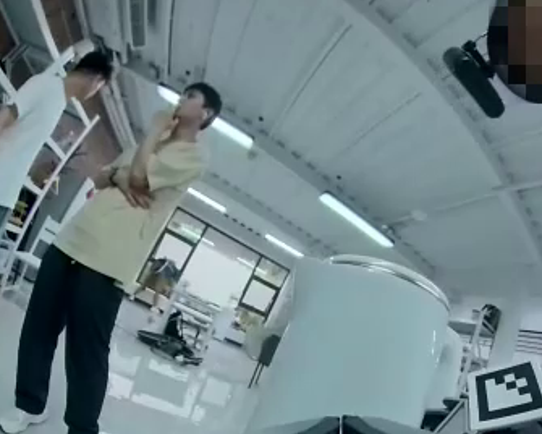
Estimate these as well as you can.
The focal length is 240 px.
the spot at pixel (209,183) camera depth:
5.026 meters.
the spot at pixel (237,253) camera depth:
5.570 meters.
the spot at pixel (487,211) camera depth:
2.114 meters.
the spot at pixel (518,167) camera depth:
1.546 meters.
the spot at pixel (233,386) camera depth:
2.702 meters.
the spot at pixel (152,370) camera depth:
2.250 meters.
